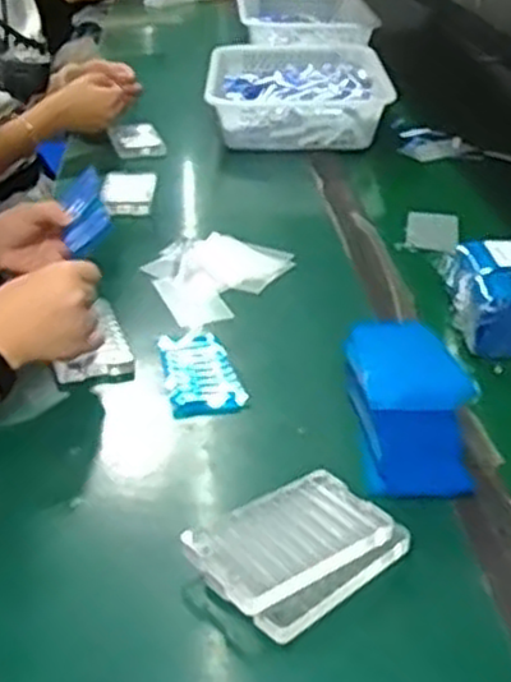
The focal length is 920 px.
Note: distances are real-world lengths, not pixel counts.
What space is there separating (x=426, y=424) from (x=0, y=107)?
85.4 centimetres

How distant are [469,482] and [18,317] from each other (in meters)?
0.354

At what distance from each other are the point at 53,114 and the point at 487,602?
0.909 metres

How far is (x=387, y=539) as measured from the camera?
61.2cm

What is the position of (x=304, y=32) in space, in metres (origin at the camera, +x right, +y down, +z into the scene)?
(0.095, -0.602, 1.777)

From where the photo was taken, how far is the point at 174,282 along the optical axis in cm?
96.5

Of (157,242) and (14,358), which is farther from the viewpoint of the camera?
(157,242)

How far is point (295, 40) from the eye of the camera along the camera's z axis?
1.731m

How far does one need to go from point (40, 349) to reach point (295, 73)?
961 mm

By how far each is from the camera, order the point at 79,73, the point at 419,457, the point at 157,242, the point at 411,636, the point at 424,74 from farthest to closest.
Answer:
1. the point at 424,74
2. the point at 79,73
3. the point at 157,242
4. the point at 419,457
5. the point at 411,636

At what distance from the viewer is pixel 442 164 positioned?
53.00 inches

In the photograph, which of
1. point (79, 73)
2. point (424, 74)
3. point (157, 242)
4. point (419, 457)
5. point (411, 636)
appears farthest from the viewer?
point (424, 74)

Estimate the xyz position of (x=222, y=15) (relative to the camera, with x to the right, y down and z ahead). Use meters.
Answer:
(-0.096, -0.966, 2.676)

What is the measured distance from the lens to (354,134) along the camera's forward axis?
131.8 cm

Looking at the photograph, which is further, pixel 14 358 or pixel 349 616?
pixel 14 358

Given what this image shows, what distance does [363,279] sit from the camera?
37.21 inches

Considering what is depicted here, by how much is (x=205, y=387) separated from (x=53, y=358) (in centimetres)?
13.2

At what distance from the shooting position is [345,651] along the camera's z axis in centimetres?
55.7

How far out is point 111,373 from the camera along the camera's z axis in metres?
0.798

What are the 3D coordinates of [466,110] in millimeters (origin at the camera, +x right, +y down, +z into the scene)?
(520, -577, 2334)

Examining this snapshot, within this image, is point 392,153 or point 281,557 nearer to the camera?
point 281,557

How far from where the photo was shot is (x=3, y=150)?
1.220 meters

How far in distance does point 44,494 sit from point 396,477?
0.252 meters
